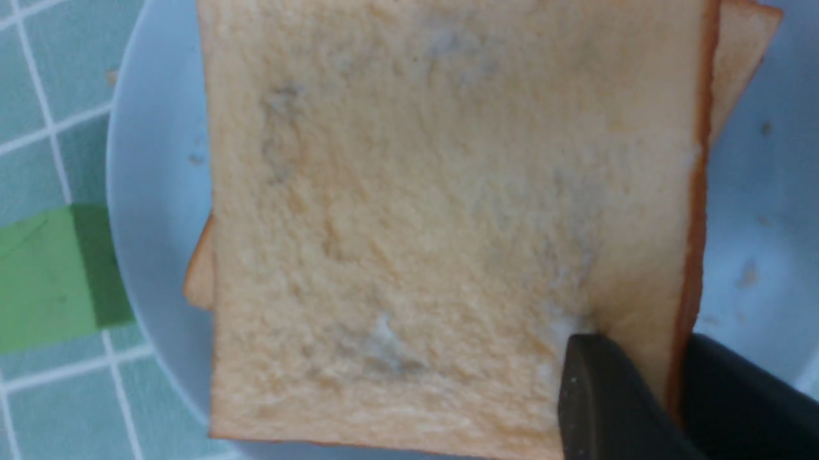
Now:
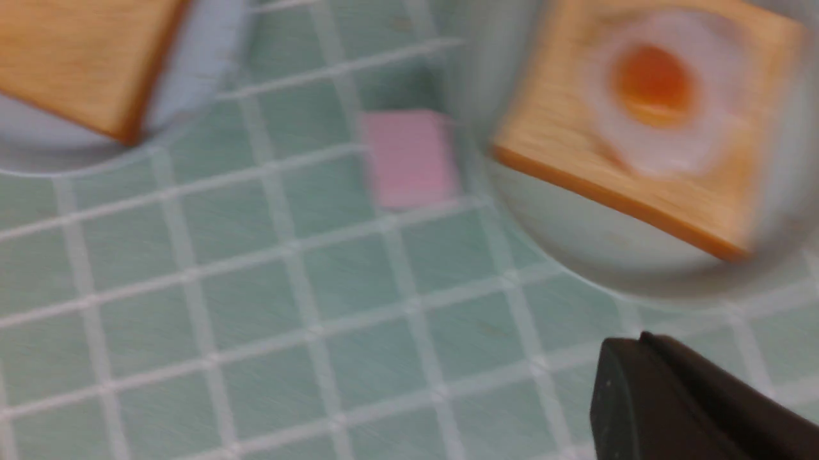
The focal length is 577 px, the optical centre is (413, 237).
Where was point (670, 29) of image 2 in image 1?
out of view
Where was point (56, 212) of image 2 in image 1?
out of view
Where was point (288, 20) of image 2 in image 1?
out of view
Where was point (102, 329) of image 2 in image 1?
out of view
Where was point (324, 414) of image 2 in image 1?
out of view
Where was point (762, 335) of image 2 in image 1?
out of view
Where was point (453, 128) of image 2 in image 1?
out of view
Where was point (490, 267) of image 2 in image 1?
out of view
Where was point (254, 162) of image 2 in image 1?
out of view
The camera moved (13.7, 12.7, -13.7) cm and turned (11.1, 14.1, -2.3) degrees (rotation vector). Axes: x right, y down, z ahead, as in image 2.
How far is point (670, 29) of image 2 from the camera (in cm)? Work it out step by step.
In image 1: out of view, so can't triangulate
Depth by eye ≈ 24.8 cm
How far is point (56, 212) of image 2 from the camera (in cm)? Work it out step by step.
In image 1: out of view, so can't triangulate
Depth by eye ≈ 27.5 cm
